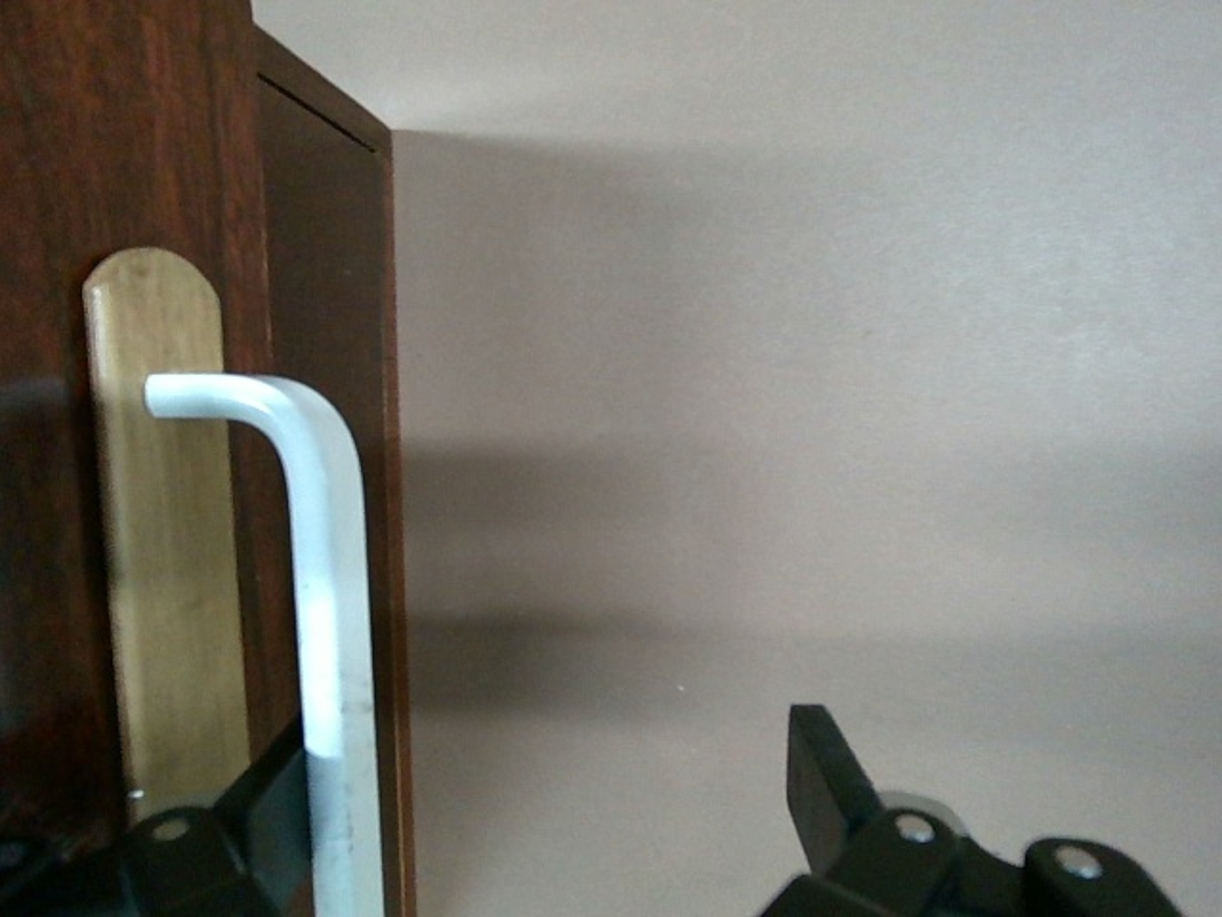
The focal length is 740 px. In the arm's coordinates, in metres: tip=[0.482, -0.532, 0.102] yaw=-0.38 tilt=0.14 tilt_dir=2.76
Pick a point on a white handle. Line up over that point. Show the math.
White handle: at (308, 430)
Going straight down, the gripper lands at: (632, 607)
Offset right in the image ~ -0.032 m
Offset up in the image ~ 0.072 m
Image right, in the arm's axes = (cos(yaw), sin(yaw)) = (cos(-0.38), sin(-0.38)) = (0.929, -0.371)
Image up, in the arm's axes = (-sin(yaw), cos(yaw)) = (0.371, 0.929)
Move = offset right * image right + offset up * image up = -0.032 * (0.929, -0.371) + 0.072 * (0.371, 0.929) = (-0.003, 0.079) m
Target = tip + move = (0.482, -0.532) + (-0.003, 0.079) = (0.479, -0.453) m
Length of the move = sqrt((-0.003)**2 + 0.079**2) = 0.079 m
Lined up already (within 0.02 m)? 0.079 >= 0.02, so no
